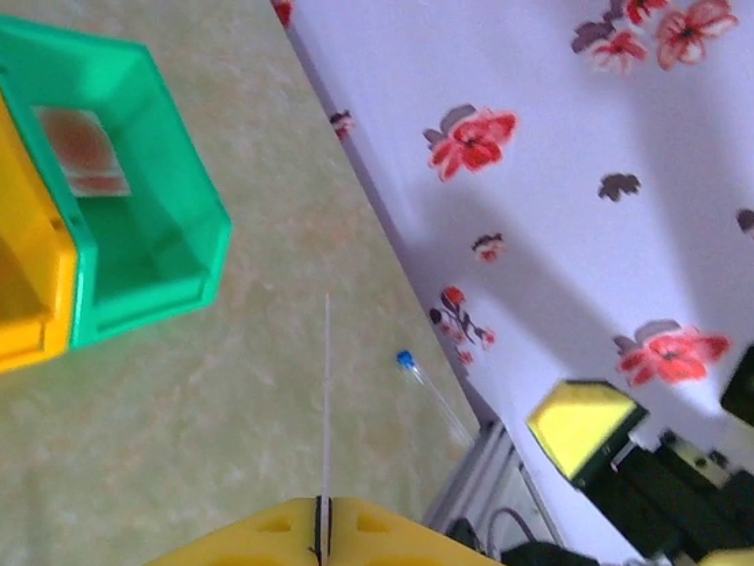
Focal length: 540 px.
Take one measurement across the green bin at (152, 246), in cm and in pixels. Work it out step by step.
Real size ≈ 18.4 cm
Edges: (69, 31), (162, 318)
Apparent size = √((162 − 69)² + (318 − 31)²) = 302 px
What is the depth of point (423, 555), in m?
0.071
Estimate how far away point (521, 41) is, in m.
0.619
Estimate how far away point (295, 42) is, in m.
0.759
